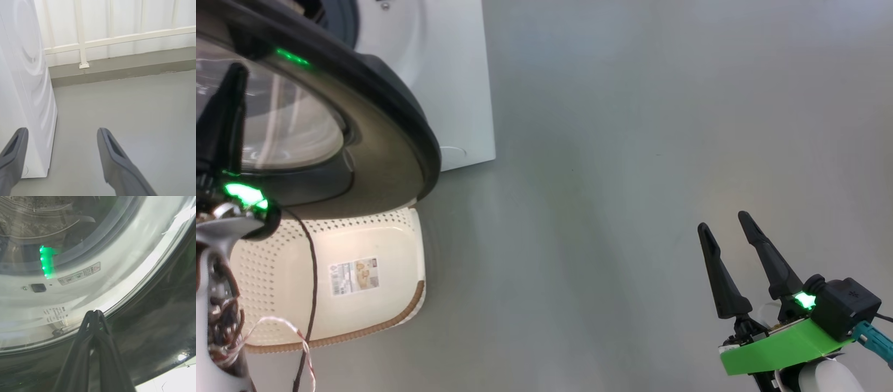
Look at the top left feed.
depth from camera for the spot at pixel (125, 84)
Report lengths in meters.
Somewhere near 1.069 m.
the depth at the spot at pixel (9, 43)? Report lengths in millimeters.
Around 342 mm.
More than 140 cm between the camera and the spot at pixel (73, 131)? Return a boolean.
False
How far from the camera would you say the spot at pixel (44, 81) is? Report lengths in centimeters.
The camera is 58.4 cm from the spot at pixel (44, 81).
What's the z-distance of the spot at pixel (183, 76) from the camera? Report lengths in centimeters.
About 108.4 cm.
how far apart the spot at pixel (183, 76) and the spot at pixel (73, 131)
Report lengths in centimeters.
Close to 70.8 cm.
